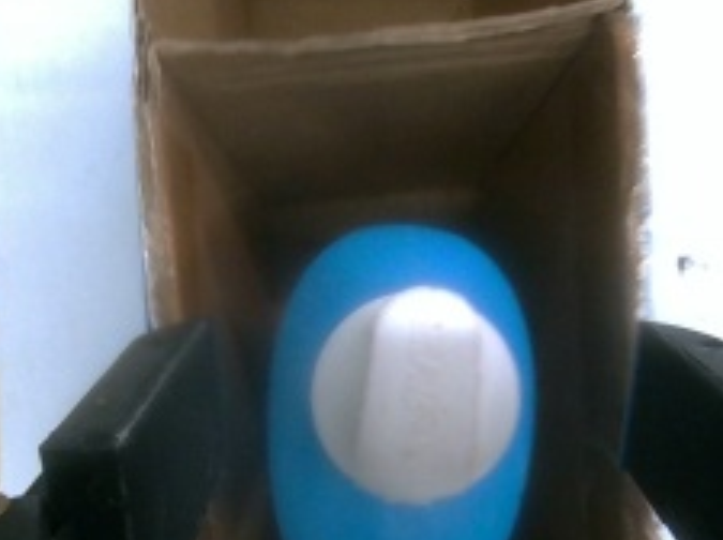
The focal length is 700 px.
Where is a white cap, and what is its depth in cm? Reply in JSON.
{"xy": [416, 387], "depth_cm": 10.2}
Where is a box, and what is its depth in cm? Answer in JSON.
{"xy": [374, 91], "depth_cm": 16.5}
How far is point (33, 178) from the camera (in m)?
0.310
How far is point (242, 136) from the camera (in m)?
0.189
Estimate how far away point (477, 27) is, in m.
0.140
